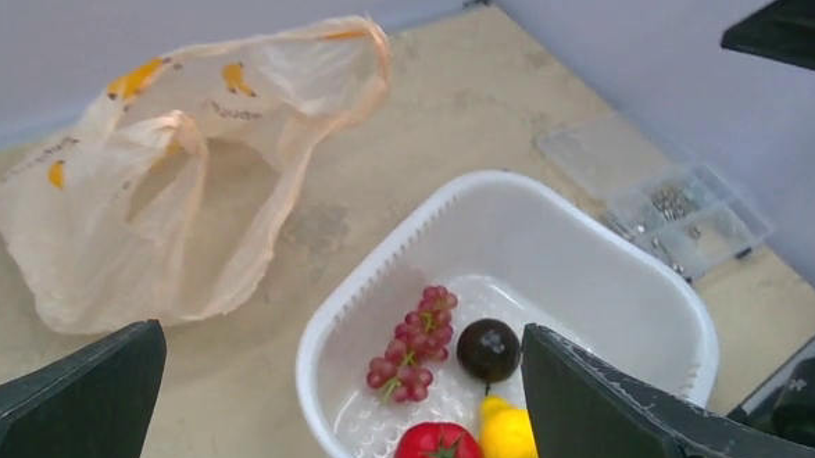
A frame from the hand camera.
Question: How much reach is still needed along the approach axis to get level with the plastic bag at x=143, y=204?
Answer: Around 232 mm

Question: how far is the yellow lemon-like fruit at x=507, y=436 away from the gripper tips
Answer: Around 431 mm

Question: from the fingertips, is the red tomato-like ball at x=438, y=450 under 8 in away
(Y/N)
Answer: N

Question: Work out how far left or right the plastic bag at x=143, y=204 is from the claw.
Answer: Left: 161 mm

